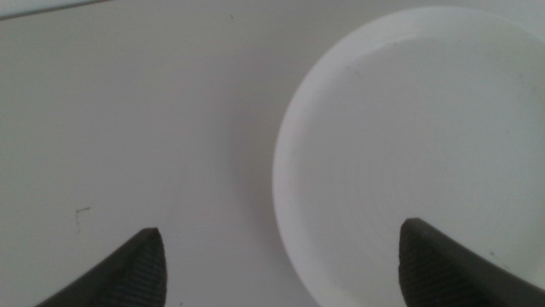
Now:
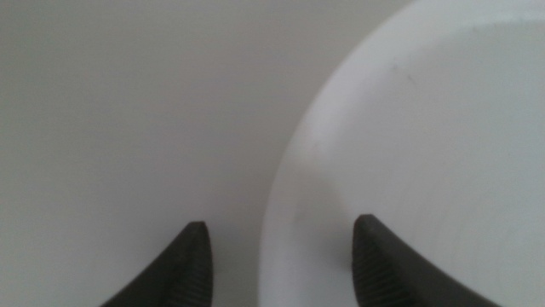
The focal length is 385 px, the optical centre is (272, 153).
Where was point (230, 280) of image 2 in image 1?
[249, 197]
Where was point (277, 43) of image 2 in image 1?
[275, 61]
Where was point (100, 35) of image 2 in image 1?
[173, 58]
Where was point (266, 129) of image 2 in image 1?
[269, 111]
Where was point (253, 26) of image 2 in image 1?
[261, 51]
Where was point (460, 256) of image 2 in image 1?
[383, 183]
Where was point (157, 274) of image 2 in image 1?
on the gripper
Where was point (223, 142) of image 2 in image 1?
[244, 119]
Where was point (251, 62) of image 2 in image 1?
[260, 72]
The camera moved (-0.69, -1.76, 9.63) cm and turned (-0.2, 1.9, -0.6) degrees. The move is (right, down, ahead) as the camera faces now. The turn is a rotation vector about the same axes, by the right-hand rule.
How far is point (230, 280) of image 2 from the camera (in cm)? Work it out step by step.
Same point in image 1: (249, 197)
Lens distortion: small
Corrected for the turn = (249, 197) rotated by (0.2, -1.9, 0.6) degrees = (236, 195)
Shift in y = 195 − 280 = -85 px
Pixels from centre = 195 − 153 = 42 px
Depth = (focal length × move down − pixels from centre × move ahead) ÷ shift = (385 × (-1.76) − 42 × 9.63) ÷ (-85) = (-677.6 − 404.46) ÷ (-85) = -1082.06 ÷ (-85) = 12.7 cm
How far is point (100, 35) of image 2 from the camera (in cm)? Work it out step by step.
Same point in image 1: (173, 58)
Lens distortion: small
Corrected for the turn = (173, 58) rotated by (0.2, -1.9, 0.6) degrees = (160, 55)
Shift in x = 160 − 100 = 60 px
Pixels from centre = 160 − 272 = -112 px
Depth = (focal length × move right − pixels from centre × move ahead) ÷ shift = (385 × (-0.69) − (-112) × 9.63) ÷ 60 = (-265.65 − (-1078.56)) ÷ 60 = 812.91 ÷ 60 = 13.5 cm
